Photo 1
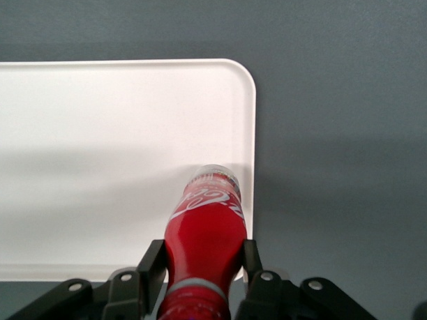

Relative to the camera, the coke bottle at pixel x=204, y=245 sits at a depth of 13.4 cm.
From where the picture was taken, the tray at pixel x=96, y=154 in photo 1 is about 31.2 cm away.
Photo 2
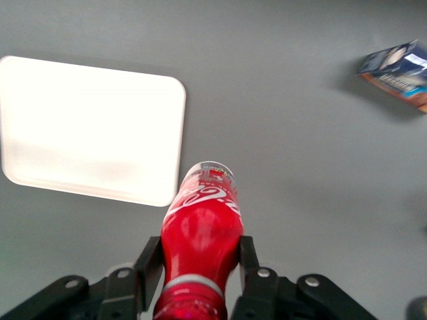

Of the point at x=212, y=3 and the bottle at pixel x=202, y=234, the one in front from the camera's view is the bottle at pixel x=202, y=234.
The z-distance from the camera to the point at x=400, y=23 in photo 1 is 26.8 cm.
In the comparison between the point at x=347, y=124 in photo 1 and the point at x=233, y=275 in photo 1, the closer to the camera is the point at x=233, y=275 in photo 1.
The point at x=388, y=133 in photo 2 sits 51.6 cm from the camera.
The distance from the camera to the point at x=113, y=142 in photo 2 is 55.6 cm.
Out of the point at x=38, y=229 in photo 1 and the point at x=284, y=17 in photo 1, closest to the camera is the point at x=284, y=17 in photo 1.
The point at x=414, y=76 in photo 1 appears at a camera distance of 28.1 cm.
